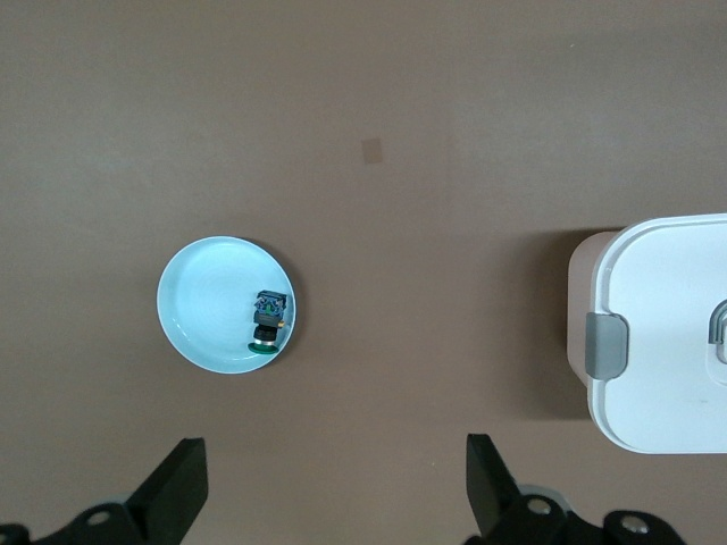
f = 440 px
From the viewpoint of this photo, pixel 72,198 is 58cm away.
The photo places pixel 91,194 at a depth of 58cm.
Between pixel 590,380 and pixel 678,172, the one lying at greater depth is pixel 678,172.
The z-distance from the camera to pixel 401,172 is 55cm.
